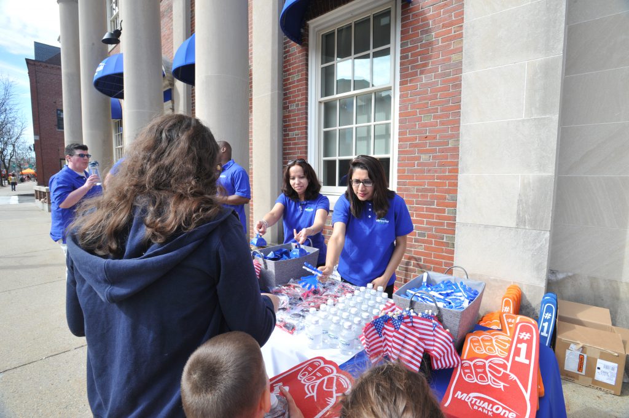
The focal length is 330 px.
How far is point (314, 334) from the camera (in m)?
1.680
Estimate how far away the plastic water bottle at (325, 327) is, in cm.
170.8
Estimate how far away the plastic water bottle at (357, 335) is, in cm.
168.3
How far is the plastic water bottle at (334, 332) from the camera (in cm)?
168.1
